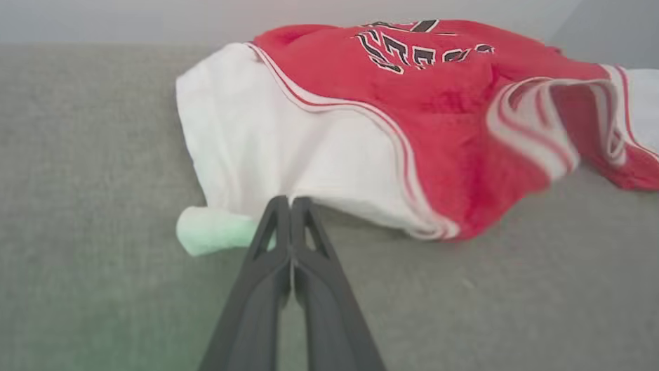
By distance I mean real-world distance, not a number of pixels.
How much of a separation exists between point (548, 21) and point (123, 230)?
26.29 inches

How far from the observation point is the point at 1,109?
6.39 inches

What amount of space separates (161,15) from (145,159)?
22.8cm

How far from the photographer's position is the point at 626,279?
0.612ft

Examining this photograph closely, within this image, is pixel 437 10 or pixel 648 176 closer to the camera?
pixel 648 176

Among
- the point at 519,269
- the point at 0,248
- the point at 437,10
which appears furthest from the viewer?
the point at 437,10

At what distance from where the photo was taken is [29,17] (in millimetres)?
263

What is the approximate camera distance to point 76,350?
0.376 feet

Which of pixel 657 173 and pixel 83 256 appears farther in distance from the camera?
pixel 657 173

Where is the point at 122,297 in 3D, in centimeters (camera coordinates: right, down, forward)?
(-7.9, 4.3, 12.7)

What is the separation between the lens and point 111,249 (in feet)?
0.447

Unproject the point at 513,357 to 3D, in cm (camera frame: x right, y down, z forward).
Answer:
(7.4, 6.9, 15.1)

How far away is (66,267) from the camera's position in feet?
0.421

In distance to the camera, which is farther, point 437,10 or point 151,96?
point 437,10

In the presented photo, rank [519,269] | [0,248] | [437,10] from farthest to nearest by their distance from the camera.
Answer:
[437,10] > [519,269] > [0,248]

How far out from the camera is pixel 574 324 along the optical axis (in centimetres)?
16.5

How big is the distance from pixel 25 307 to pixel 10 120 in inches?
4.20

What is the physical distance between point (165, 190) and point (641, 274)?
0.245m

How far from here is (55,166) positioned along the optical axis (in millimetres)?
151

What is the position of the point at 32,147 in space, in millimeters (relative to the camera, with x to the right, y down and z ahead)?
(-149, -18, 155)

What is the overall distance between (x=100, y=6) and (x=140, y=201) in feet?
0.825

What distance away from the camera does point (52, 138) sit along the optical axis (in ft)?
0.524

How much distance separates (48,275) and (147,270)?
0.037 m
